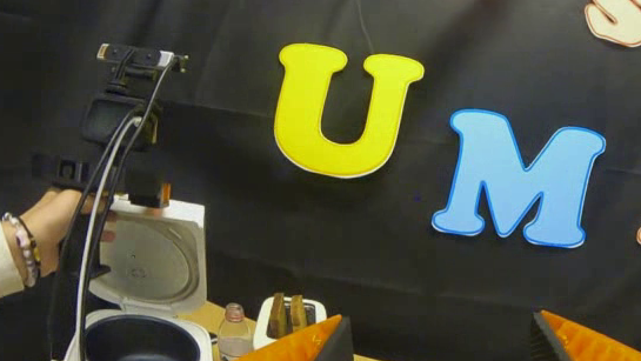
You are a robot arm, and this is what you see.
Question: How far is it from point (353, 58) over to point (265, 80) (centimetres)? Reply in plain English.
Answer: ~21.0 cm

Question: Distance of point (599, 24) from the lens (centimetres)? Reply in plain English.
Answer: Roughly 60.7 cm from the viewpoint.

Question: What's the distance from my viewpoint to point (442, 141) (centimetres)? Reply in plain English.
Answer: Maybe 73.0 cm.

